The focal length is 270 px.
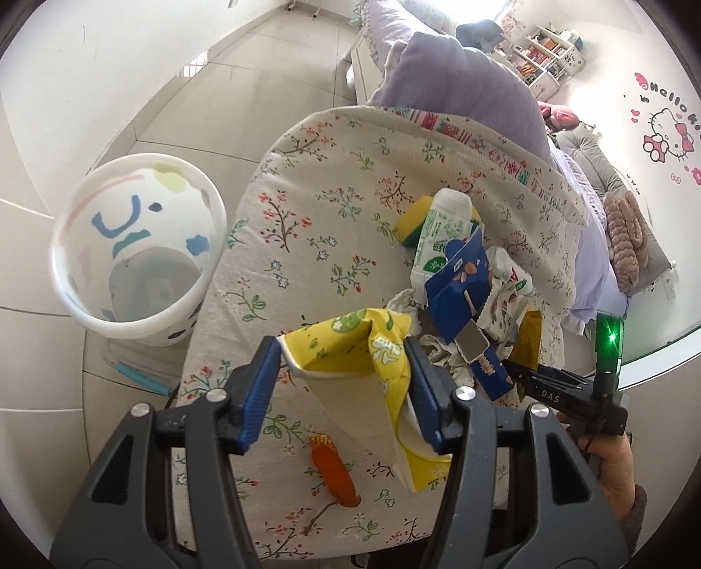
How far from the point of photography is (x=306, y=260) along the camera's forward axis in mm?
230

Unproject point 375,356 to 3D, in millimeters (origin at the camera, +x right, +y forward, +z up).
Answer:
(14, 100, -31)

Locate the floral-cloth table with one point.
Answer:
(316,228)

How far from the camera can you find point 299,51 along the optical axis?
111.4 cm

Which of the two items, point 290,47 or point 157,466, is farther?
point 290,47

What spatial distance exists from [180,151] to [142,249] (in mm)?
409

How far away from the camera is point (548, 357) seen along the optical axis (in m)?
0.357

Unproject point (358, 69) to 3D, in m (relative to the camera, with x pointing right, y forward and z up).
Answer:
(0.089, 1.020, 0.991)

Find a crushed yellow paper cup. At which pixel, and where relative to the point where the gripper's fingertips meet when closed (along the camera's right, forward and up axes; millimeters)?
(363,363), offset (11, -12, -5)

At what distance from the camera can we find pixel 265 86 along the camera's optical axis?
32.88 inches

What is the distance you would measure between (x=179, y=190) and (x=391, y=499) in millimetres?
373

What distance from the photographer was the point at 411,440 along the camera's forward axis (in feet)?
0.298

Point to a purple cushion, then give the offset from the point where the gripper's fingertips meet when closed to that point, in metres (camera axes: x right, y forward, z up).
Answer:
(460, 88), offset (0.145, 0.110, 0.258)

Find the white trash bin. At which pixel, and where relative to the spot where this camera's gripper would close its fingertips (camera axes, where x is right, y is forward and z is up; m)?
(131, 249), offset (-0.302, 0.174, 0.072)

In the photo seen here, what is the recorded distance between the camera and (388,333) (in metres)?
0.107

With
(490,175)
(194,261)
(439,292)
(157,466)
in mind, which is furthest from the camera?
(194,261)

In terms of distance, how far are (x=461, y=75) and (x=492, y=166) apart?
12.1 cm

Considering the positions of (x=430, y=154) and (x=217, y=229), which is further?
(x=430, y=154)

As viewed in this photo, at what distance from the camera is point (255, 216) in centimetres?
22.1

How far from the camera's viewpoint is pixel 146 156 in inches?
8.24

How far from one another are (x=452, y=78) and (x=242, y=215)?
0.928 ft
